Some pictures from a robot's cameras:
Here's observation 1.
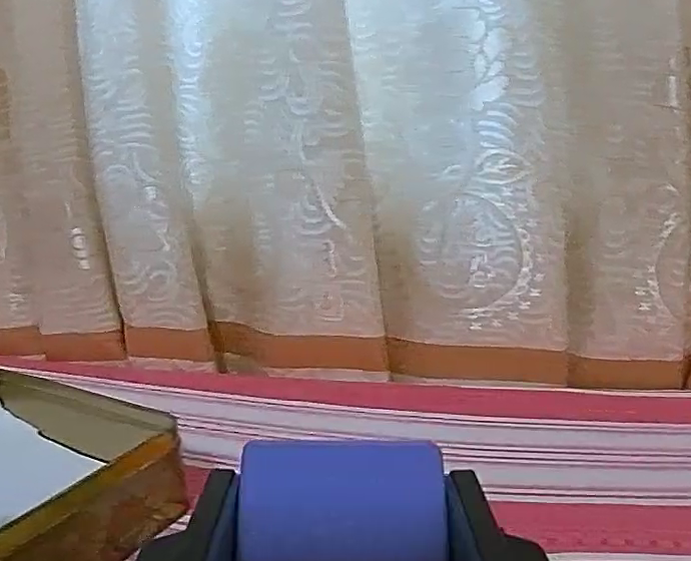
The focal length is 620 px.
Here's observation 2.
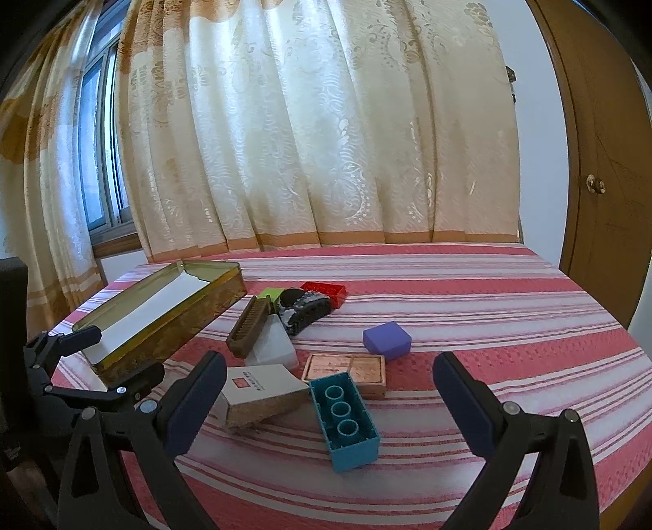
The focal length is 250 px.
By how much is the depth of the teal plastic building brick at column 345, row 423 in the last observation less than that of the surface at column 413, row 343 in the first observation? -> 37.8 centimeters
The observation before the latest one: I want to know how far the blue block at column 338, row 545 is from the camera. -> 10.1 centimeters
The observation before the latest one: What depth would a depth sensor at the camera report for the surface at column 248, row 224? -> 51.4 centimeters
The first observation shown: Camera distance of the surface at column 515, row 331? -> 49.5 centimeters
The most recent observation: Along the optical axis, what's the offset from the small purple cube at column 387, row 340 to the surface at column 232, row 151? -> 27.4 centimeters
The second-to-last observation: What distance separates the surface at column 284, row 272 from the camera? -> 51.0 centimeters
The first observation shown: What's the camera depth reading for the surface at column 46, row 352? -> 56.5 centimeters
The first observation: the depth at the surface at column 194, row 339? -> 53.6 centimeters
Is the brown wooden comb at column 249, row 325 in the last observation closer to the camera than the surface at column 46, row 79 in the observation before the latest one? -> yes
